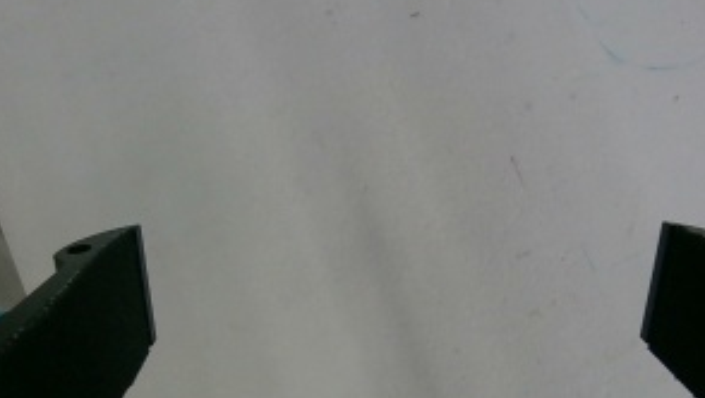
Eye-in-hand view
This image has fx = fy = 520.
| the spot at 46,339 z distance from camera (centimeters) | 6.7 |
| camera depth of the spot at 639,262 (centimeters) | 24.7 |
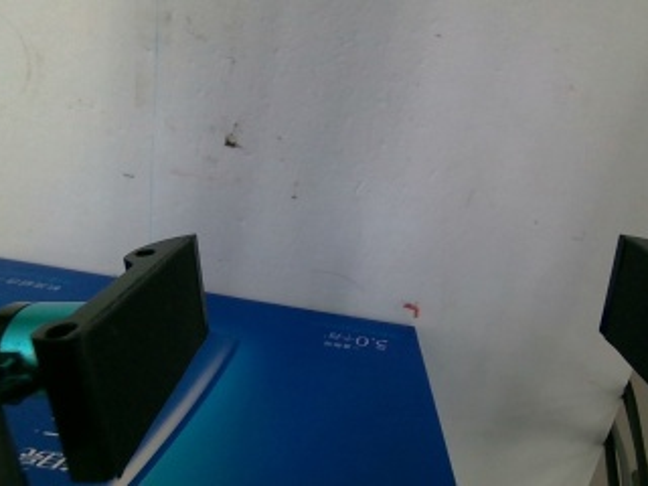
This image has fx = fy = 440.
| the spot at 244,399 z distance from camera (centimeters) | 17.3 |
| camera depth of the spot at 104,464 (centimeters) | 6.9 |
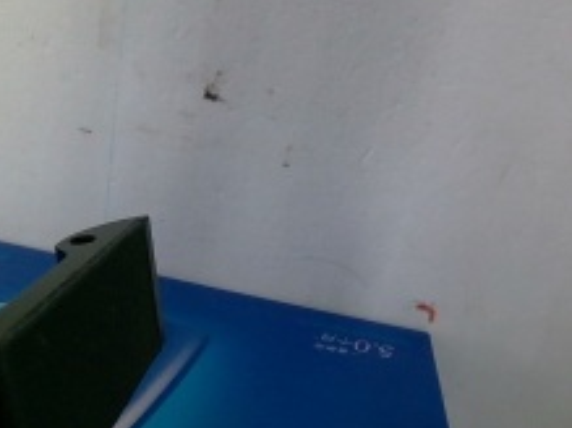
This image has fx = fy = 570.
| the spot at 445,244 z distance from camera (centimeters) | 24.8 |
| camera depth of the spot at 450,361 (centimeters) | 26.1 |
